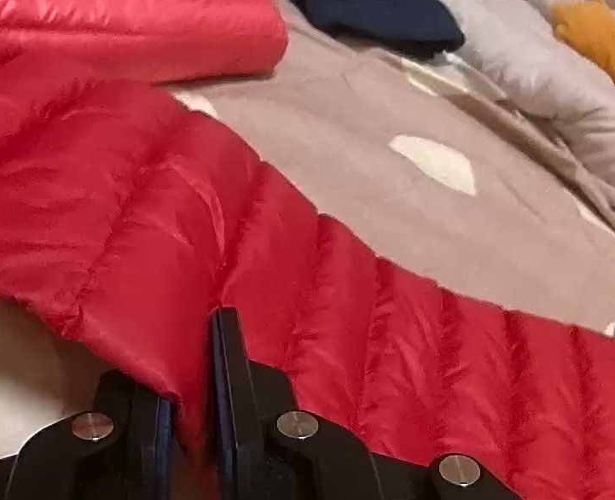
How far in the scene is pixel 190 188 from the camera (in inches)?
4.92

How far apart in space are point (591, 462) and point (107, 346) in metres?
0.176

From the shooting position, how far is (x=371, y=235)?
277 mm

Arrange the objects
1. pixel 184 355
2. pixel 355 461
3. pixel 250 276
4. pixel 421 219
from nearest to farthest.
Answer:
pixel 355 461, pixel 184 355, pixel 250 276, pixel 421 219

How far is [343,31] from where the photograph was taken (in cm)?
43.8

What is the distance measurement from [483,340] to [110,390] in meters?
0.151

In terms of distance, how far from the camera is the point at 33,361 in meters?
0.154

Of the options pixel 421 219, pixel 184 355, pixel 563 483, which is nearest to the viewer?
pixel 184 355

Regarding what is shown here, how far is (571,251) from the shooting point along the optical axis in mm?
365

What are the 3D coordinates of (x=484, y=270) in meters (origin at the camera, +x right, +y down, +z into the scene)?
(0.106, 0.014, 0.302)

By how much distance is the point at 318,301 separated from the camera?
149 mm

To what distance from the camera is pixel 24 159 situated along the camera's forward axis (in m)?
0.106

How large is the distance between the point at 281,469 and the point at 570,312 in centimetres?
29.7

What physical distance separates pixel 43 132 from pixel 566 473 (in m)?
0.197

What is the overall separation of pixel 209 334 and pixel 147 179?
4.1 cm

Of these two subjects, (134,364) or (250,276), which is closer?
(134,364)

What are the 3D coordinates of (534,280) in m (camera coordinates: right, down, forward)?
(0.148, 0.022, 0.320)

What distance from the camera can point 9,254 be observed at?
0.294 ft

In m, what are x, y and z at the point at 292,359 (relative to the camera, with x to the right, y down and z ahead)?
(-0.003, 0.028, 0.133)

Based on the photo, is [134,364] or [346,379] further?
[346,379]

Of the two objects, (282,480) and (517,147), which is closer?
(282,480)

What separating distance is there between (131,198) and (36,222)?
24 millimetres

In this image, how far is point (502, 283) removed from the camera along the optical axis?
0.301m
